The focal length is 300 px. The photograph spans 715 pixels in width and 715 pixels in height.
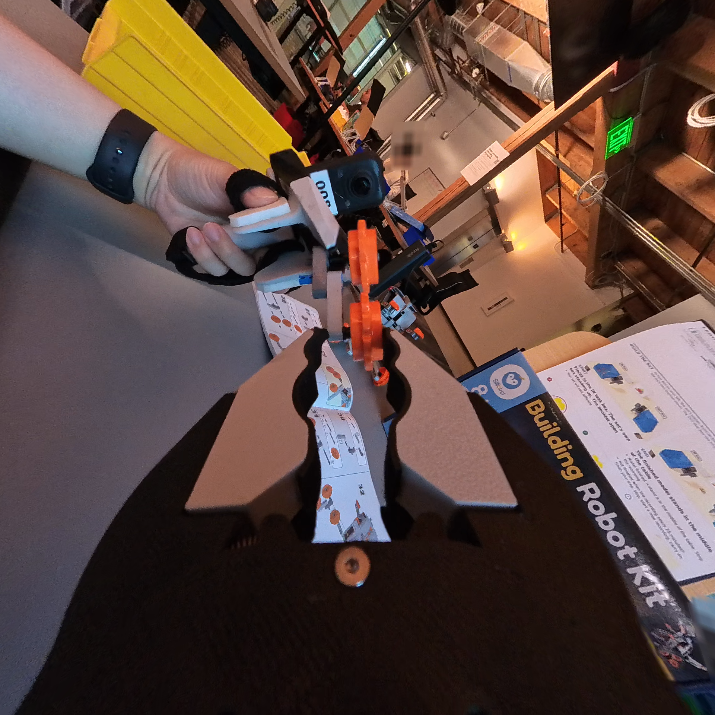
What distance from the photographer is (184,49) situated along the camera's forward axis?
0.416m

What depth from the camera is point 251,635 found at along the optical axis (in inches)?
1.69

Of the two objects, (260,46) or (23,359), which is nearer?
(23,359)

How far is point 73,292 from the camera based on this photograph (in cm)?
21.0

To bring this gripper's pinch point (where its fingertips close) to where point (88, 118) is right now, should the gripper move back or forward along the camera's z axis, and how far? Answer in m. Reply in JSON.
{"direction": "forward", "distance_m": 0.055}

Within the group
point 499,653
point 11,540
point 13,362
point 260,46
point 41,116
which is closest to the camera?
point 499,653

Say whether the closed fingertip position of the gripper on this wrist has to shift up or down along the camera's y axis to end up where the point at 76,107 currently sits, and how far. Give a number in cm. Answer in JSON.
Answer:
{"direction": "up", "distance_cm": 15.7}

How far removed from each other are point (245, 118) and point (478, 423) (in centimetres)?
62.9

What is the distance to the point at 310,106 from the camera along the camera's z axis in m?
3.887

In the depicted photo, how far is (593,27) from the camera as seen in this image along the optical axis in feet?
7.674

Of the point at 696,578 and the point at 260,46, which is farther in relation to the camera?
the point at 260,46

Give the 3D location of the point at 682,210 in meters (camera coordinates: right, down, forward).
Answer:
(4.087, -1.843, 3.774)

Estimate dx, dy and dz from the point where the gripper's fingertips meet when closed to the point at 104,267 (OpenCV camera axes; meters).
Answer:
(-0.200, -0.058, 0.085)

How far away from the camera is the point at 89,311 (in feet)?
0.698

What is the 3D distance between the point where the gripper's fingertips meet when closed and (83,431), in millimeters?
169

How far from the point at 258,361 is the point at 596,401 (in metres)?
0.473

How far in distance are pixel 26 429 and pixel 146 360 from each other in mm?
80

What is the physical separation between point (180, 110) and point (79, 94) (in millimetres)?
136

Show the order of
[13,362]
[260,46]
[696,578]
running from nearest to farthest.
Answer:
[13,362]
[696,578]
[260,46]

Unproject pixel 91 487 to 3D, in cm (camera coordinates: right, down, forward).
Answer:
(-14.6, 7.2, 16.5)

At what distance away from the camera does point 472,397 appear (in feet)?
0.302

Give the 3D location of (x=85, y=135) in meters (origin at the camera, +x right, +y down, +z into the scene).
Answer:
(-0.189, -0.154, 0.209)

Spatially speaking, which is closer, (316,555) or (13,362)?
(316,555)

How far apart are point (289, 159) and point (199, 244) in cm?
8.9

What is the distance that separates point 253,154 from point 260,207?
0.816 feet

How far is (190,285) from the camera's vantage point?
0.303 meters

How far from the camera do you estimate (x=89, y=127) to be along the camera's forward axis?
8.23 inches
